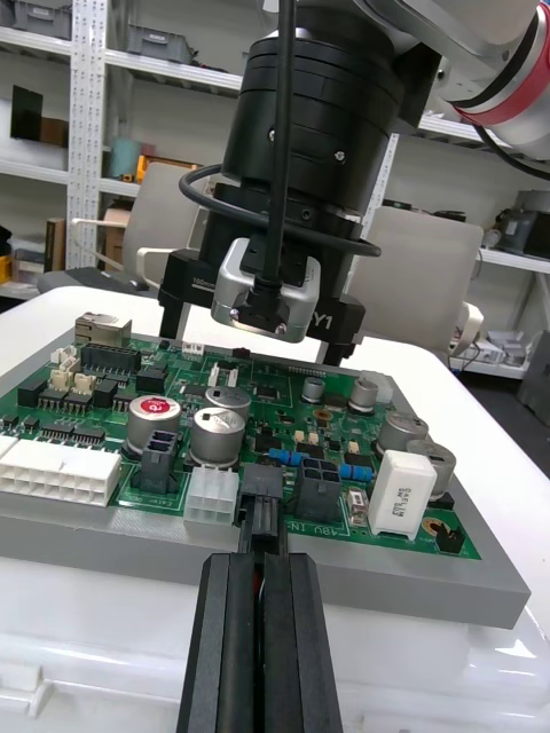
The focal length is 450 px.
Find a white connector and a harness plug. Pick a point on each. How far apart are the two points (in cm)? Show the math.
White connector: pixel (209, 502), depth ~ 12.9 cm
Harness plug: pixel (260, 520), depth ~ 12.2 cm
Difference in the image plane ~ 1.5 cm
Depth difference = 12.9 - 12.2 = 0.7 cm
Total distance = sqrt(difference in the image plane**2 + depth difference**2) = sqrt(1.5**2 + 0.7**2) = 1.7 cm
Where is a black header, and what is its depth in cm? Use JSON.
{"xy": [258, 481], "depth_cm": 13.5}
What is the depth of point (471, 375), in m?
2.704
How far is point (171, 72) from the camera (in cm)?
205.8
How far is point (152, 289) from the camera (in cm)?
168.3
